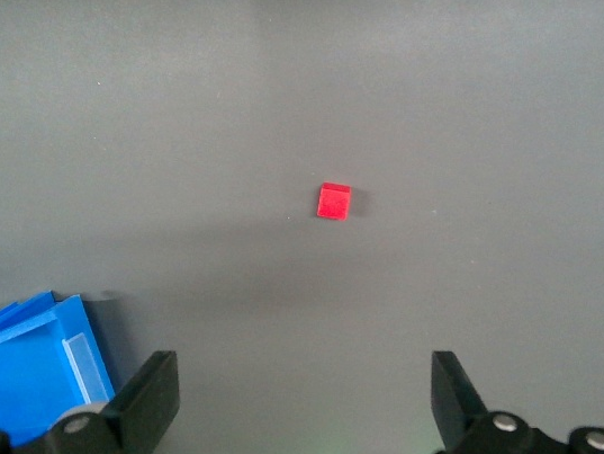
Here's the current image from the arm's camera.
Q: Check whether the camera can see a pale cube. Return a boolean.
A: False
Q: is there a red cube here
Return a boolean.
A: True
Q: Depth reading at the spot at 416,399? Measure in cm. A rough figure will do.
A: 64
